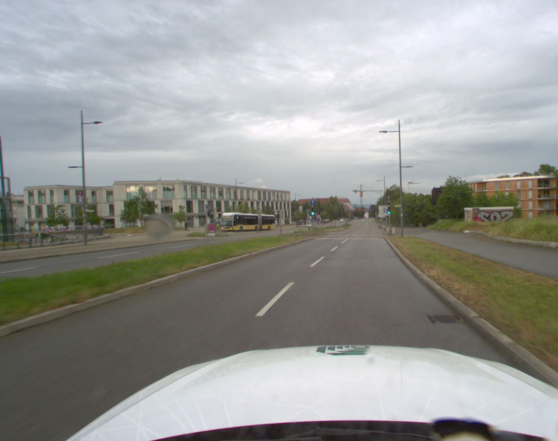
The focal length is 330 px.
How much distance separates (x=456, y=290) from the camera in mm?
5933

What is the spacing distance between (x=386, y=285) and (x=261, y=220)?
206 feet

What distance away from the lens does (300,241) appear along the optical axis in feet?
78.7

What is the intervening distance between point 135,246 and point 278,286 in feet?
65.3

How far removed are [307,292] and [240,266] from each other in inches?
199

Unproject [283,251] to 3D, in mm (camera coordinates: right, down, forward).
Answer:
(338, 1540, 16654)

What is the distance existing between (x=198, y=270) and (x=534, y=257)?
10.8 meters

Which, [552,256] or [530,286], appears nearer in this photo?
[530,286]

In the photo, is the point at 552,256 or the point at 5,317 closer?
the point at 5,317

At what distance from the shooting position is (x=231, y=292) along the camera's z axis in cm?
737

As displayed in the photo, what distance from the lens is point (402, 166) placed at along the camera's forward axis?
27.3 m

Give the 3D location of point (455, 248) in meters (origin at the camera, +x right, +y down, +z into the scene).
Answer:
(7.98, 1.25, 13.60)

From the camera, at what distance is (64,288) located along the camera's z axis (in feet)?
24.7

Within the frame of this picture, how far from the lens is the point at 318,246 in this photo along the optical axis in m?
19.1

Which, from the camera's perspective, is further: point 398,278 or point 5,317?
point 398,278

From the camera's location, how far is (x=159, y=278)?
890 centimetres

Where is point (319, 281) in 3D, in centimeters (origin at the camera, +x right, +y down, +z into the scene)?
(109, 153, 830)

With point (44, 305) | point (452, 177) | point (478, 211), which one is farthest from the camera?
point (452, 177)

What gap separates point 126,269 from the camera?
9.77 meters

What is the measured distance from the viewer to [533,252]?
10438mm

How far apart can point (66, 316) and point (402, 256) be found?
32.8ft

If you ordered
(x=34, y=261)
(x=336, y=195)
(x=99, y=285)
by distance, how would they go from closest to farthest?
(x=99, y=285)
(x=34, y=261)
(x=336, y=195)

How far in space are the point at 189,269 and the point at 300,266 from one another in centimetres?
338
